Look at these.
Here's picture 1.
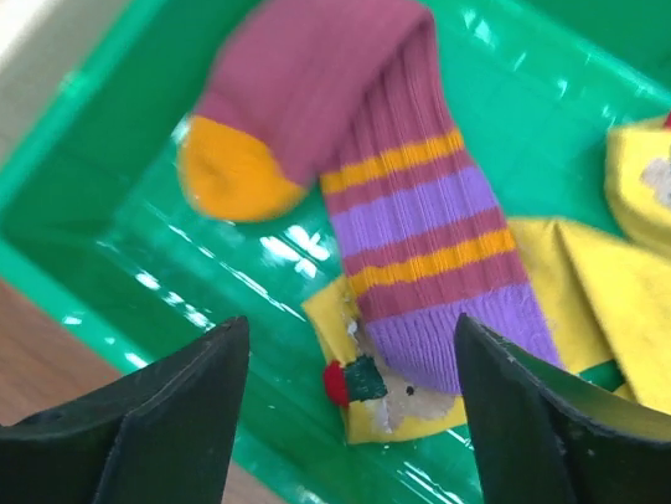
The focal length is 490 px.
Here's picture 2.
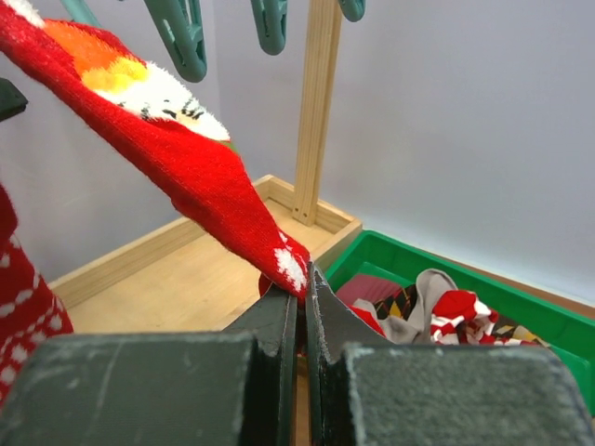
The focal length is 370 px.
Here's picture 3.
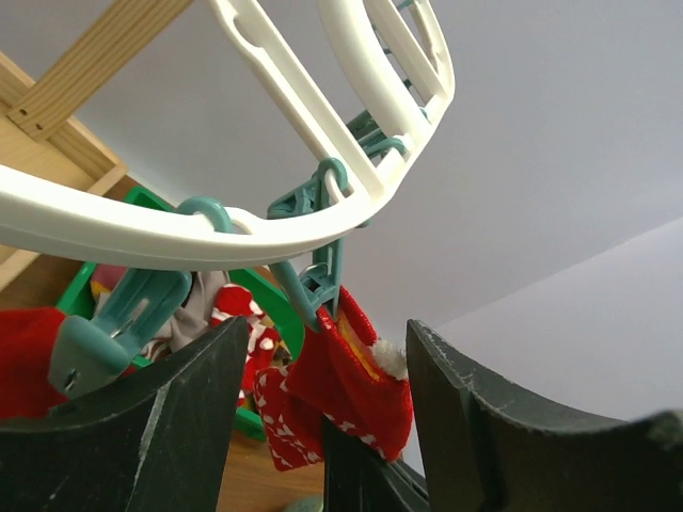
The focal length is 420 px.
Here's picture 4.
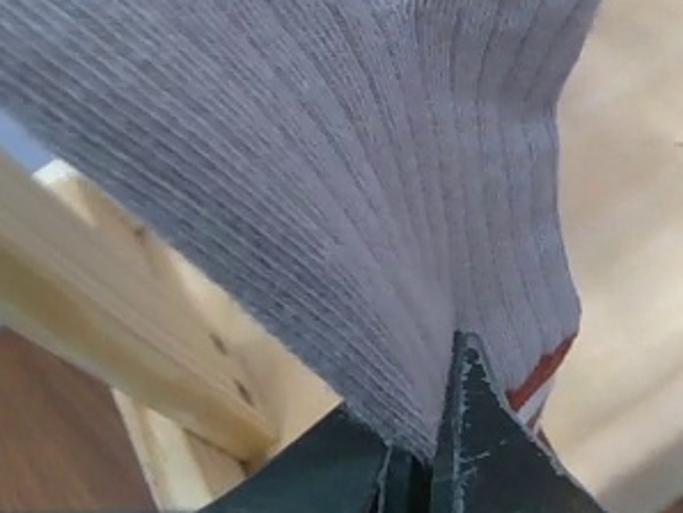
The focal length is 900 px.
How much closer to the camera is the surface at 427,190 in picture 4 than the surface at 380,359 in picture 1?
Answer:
0.091 m.
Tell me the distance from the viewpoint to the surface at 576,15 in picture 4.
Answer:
About 0.115 m.
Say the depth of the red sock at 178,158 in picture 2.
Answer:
About 0.090 m.
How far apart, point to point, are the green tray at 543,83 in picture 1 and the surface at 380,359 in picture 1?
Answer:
About 0.150 m.
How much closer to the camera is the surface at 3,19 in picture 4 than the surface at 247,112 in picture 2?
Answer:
0.668 m.
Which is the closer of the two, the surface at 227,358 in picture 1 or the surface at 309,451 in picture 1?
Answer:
The surface at 227,358 in picture 1.
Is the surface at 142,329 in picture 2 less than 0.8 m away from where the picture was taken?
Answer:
Yes.
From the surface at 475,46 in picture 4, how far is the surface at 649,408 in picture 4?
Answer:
About 0.160 m.
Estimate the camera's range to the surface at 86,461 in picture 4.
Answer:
About 0.363 m.
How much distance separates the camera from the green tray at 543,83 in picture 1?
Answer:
About 0.228 m.
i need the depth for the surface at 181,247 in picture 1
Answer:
About 0.236 m.
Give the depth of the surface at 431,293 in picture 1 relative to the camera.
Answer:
About 0.205 m.
